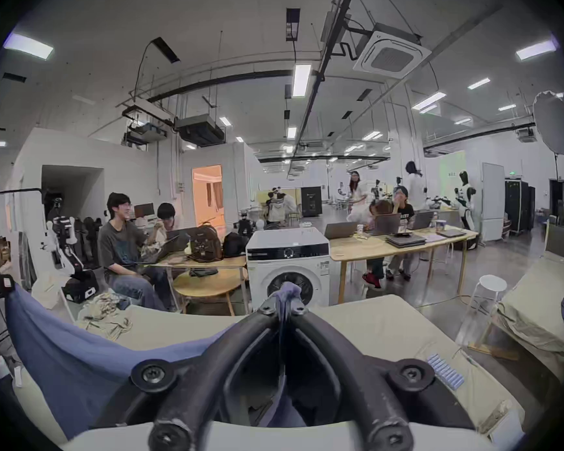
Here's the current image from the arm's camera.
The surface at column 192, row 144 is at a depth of 19 ft.
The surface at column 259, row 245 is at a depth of 4 ft.
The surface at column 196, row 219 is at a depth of 19 ft.
